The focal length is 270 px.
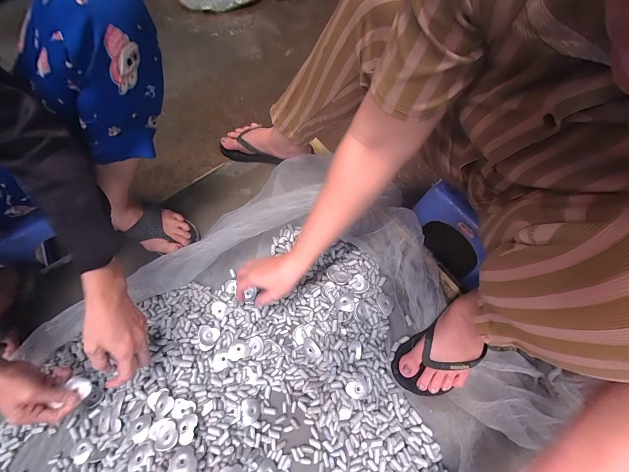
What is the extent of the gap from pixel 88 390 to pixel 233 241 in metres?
0.320

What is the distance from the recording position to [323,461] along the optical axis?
1.414ft

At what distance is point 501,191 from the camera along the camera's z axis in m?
0.381

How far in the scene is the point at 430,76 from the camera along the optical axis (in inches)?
9.31

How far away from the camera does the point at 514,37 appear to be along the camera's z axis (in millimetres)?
192

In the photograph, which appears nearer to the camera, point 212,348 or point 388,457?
point 388,457

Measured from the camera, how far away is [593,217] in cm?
17.8

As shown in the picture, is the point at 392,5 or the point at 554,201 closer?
the point at 554,201

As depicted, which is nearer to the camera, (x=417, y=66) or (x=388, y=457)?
(x=417, y=66)

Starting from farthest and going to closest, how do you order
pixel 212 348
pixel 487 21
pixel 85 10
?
pixel 212 348 → pixel 85 10 → pixel 487 21

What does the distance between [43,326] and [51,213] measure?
9.88 inches

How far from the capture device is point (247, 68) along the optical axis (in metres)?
1.019

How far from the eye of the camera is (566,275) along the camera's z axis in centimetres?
18.6

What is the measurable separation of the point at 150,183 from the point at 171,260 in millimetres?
464

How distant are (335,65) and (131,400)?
0.606 meters

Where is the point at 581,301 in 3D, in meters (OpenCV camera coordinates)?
(0.174, 0.043, 0.178)

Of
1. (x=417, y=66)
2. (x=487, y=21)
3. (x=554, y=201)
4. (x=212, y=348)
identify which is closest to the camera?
(x=487, y=21)

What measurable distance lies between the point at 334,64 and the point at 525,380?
56.2 cm

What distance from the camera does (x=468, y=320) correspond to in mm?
441

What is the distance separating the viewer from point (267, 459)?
0.427m

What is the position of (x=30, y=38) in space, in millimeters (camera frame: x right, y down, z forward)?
(-335, -233, 322)

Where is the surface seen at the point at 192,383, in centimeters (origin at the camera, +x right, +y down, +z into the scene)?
(-20.0, 24.1, 44.7)

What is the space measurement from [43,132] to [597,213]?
546mm
